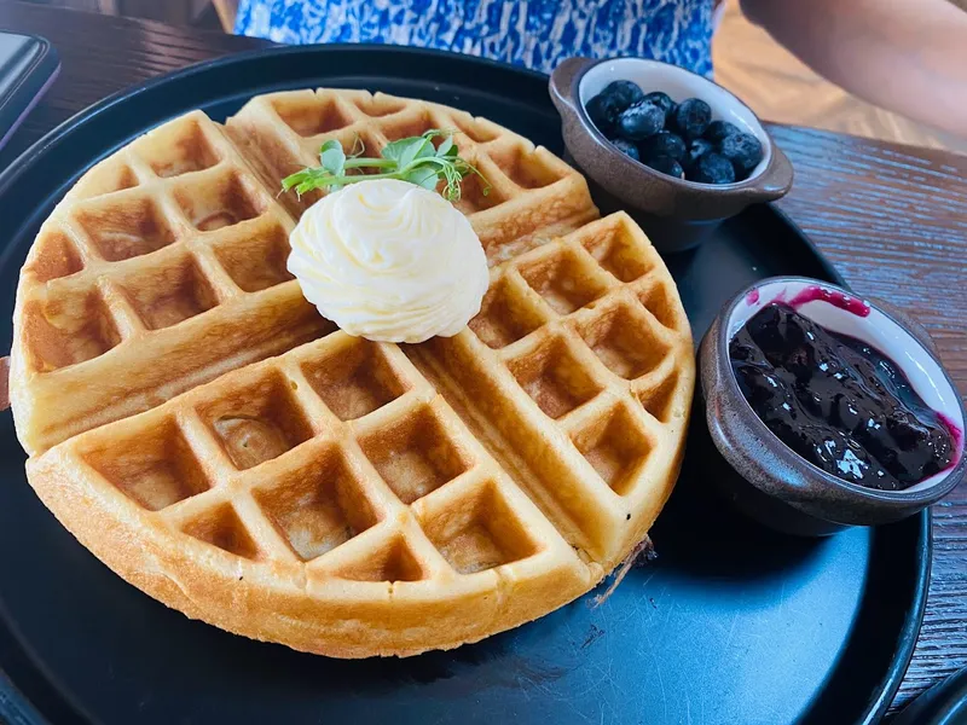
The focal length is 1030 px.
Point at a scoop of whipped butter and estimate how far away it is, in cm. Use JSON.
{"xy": [391, 261], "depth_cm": 26.3}
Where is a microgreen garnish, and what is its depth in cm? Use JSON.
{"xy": [391, 164], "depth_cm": 29.9}
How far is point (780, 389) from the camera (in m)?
0.271
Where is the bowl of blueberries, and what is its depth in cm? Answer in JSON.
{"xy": [666, 145], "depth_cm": 32.4}
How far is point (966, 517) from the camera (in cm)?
31.3
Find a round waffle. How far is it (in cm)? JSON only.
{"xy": [329, 413], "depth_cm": 26.4}
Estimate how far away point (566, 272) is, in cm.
31.9
